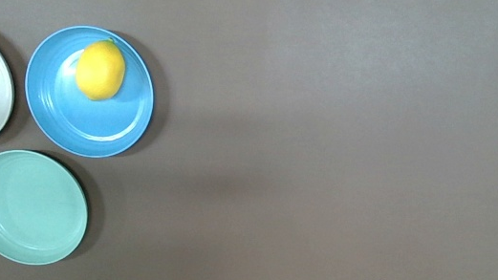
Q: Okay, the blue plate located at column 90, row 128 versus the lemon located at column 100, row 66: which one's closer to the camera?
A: the lemon
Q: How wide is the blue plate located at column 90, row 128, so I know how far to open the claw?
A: ~7.9 inches
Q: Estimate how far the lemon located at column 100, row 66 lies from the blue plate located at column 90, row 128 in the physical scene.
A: ~4.9 inches
